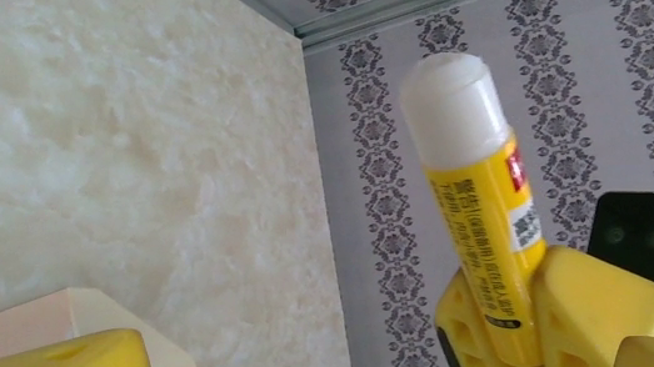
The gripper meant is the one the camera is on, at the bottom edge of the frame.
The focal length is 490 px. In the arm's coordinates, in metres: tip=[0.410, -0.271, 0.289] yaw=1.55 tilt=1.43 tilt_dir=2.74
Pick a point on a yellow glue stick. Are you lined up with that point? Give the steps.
Yellow glue stick: at (464, 137)
Going straight down, the gripper lands: left of the image
Error right in the image: about -0.003 m
Error up in the image: about 0.049 m
Image right, in the arm's axes = (cos(yaw), sin(yaw)) = (cos(1.55), sin(1.55)) = (0.021, 1.000)
Image up, in the arm's axes = (-sin(yaw), cos(yaw)) = (-1.000, 0.021)
Move = error right * image right + error up * image up = -0.003 * (0.021, 1.000) + 0.049 * (-1.000, 0.021) = (-0.049, -0.002) m
New position = tip + move = (0.410, -0.271) + (-0.049, -0.002) = (0.361, -0.273) m
Length of the move = sqrt((-0.049)^2 + (-0.002)^2) = 0.049 m
Lined up (within 0.02 m)? 0.049 >= 0.02, so no
